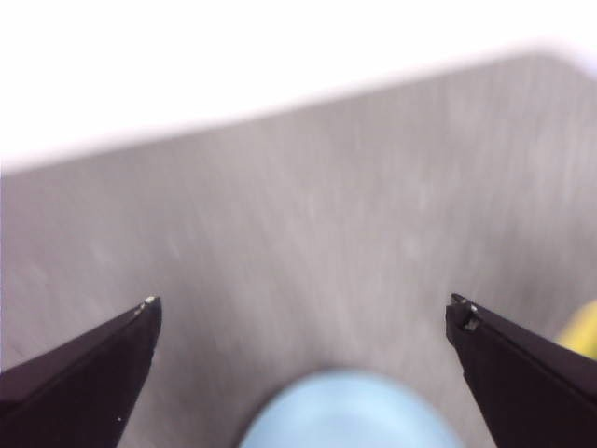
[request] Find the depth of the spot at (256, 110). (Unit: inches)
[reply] approximately 27.1 inches
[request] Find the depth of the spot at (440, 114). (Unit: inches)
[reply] approximately 28.2 inches
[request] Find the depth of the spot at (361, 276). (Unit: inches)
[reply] approximately 19.4 inches
